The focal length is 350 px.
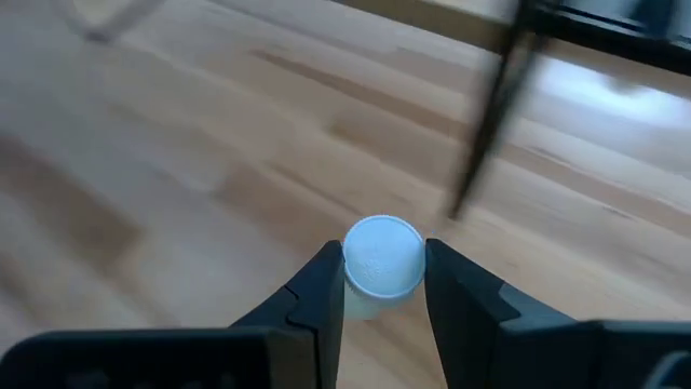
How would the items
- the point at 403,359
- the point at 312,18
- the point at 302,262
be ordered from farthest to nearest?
the point at 312,18 > the point at 302,262 > the point at 403,359

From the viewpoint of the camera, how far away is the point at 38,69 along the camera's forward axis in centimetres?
35.1

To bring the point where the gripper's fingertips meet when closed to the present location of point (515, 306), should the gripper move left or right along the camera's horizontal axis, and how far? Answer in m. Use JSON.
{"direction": "right", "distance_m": 0.020}

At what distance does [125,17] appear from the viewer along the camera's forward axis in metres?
0.38

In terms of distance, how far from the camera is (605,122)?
0.26m

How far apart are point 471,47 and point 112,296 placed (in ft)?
1.13

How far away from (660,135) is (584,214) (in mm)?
94

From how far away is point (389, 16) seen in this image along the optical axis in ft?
1.12

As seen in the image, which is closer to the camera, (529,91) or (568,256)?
(568,256)

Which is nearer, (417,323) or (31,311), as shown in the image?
(417,323)

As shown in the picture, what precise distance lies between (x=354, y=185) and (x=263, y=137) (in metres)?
0.09

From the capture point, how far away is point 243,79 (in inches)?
12.52

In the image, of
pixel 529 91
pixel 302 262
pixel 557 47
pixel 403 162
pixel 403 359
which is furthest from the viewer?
pixel 557 47

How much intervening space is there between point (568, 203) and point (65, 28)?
52.3 centimetres

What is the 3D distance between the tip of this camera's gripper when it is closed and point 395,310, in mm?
117

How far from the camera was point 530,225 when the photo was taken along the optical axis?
0.756ft

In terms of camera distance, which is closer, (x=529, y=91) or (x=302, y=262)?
(x=302, y=262)

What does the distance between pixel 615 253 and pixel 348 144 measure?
19.4 cm

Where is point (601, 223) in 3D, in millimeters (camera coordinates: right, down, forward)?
(163, 18, 227)

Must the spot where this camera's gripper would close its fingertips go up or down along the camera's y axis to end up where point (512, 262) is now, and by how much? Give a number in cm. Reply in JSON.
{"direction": "down", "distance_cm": 2.4}

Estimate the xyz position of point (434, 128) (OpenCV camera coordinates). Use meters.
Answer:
(0.064, -0.053, 0.273)

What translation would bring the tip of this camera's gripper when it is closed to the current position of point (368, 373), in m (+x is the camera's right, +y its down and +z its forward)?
(-0.002, 0.083, 0.089)

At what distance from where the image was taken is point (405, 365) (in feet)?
0.65

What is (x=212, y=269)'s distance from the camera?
235 mm

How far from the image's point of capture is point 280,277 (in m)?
0.23

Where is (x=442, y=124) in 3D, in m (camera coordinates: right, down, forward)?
(0.070, -0.056, 0.275)

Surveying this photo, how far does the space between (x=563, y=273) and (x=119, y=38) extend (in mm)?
459
